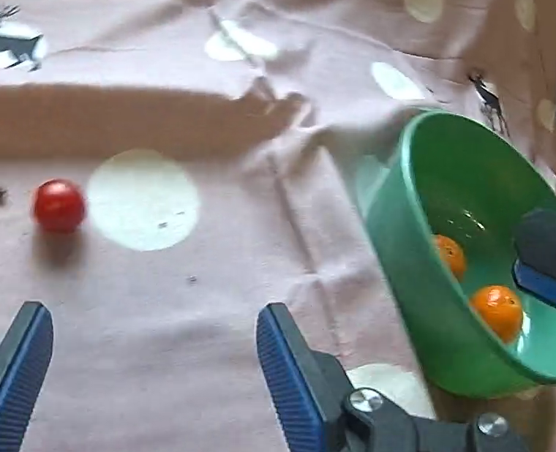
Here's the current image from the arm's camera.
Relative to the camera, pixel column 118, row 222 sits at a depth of 23.5 cm.
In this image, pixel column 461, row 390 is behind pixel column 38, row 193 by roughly 4.1 cm.
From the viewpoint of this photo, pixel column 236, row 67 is 31.7 cm away.
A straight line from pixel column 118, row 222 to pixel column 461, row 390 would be 22.4 cm long.
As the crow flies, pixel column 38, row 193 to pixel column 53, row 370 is 8.8 cm.
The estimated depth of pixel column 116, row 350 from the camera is 19.7 cm.
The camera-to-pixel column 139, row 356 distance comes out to 19.9 cm.
